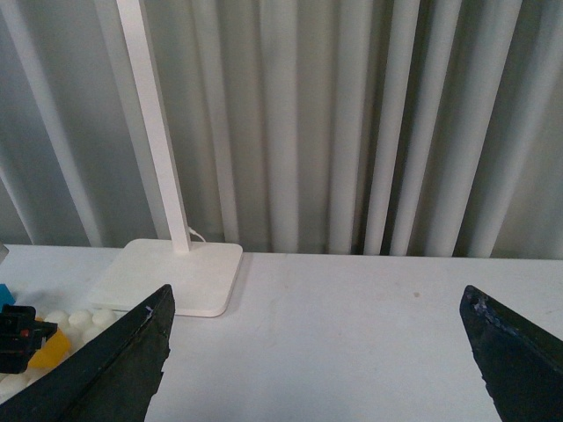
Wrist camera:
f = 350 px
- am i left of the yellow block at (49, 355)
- no
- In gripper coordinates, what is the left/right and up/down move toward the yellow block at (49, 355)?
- It's 26.0 centimeters left and 25.0 centimeters down in the gripper's frame.
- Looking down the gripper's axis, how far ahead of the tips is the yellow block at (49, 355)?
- Something like 17.2 centimeters.
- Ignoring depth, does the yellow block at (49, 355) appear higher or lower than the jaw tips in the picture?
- In the picture, the yellow block at (49, 355) appears lower than the jaw tips.
